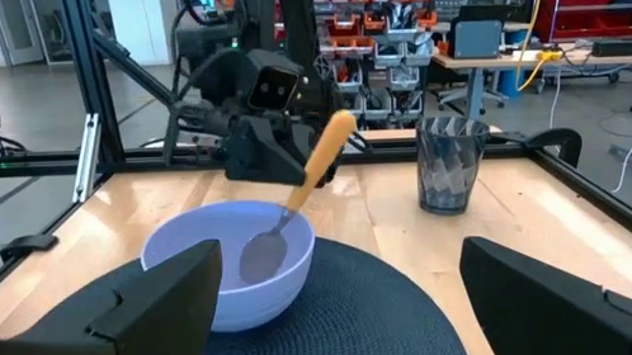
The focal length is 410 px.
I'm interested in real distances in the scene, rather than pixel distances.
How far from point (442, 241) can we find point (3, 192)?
3058mm

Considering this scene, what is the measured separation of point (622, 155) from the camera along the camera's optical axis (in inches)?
113.85

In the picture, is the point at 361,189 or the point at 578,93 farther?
the point at 578,93

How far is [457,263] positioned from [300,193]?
0.209 m

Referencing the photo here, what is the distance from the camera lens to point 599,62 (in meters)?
2.170

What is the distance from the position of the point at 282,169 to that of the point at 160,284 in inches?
10.45

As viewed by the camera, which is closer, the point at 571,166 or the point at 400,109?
the point at 571,166

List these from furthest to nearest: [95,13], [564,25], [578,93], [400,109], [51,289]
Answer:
[578,93] → [564,25] → [400,109] → [95,13] → [51,289]

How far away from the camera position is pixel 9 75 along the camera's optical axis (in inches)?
202.18

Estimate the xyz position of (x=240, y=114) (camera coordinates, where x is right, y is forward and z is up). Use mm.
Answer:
(-69, 374, 57)

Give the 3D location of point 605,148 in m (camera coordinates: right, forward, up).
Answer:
(2.081, 3.025, 0.204)

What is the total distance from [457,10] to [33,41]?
5307mm

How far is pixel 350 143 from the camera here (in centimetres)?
73.3

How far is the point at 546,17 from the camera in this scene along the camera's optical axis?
3800mm

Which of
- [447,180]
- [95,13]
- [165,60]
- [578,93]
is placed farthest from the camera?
[165,60]

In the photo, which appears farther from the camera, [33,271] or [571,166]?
[571,166]

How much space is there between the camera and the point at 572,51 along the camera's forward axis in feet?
7.353

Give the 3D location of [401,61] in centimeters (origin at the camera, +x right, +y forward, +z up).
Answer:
(43.7, 214.2, 59.6)

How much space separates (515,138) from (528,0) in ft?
11.954

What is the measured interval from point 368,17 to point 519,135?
159.9cm

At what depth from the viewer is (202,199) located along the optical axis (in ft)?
1.979

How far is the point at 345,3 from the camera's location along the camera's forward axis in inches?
82.88

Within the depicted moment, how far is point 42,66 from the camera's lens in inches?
205.05
